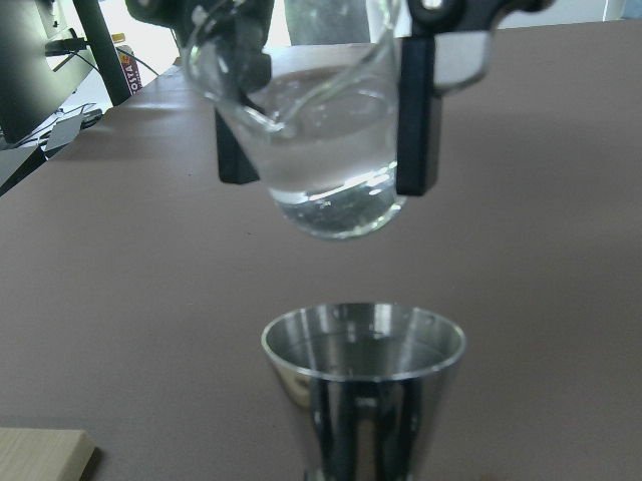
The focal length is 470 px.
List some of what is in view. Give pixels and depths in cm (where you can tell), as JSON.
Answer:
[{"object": "glass", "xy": [325, 151]}, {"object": "jigger", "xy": [363, 380], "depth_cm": 9.6}]

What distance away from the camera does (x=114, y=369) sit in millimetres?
328

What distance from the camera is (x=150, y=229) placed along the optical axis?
47.9 centimetres

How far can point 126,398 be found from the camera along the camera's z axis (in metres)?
0.31

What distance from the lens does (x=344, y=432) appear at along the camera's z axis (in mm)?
102

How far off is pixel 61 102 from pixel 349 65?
84.0 centimetres

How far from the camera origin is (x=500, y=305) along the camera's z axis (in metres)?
0.34

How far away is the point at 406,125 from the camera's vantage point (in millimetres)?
120

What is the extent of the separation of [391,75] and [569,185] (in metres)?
0.42

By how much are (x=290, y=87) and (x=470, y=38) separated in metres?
0.04

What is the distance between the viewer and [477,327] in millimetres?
326

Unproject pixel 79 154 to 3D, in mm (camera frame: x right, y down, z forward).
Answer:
(-349, -128, 672)

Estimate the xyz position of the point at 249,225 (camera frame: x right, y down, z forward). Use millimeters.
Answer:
(-72, -17, 467)

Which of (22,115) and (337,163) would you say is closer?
(337,163)

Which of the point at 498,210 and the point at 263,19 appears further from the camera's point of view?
the point at 498,210

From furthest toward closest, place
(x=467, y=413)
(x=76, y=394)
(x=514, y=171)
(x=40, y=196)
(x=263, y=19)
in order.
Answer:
1. (x=40, y=196)
2. (x=514, y=171)
3. (x=76, y=394)
4. (x=467, y=413)
5. (x=263, y=19)

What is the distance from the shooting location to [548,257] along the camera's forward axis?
37.9cm

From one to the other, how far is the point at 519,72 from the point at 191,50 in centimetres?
77.2
